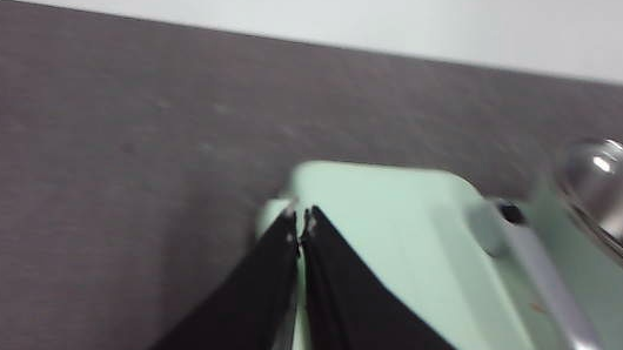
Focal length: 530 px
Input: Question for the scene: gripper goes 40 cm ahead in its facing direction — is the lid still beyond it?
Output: nope
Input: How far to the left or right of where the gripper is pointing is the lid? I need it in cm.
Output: 26.1 to the right
